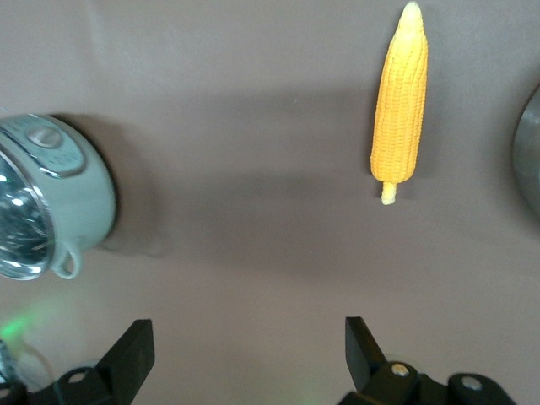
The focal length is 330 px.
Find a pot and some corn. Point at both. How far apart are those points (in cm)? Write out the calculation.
Pot: pixel (42, 198), depth ≈ 43.0 cm
Corn: pixel (401, 101), depth ≈ 33.2 cm
Gap across the image ≈ 44.8 cm
Depth gap = 43.0 - 33.2 = 9.8 cm
Distance = sqrt(gap across the image^2 + depth gap^2) = sqrt(44.8^2 + 9.8^2) = 45.9 cm
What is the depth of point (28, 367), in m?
0.943
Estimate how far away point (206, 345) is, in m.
0.633
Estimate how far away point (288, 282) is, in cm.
51.0
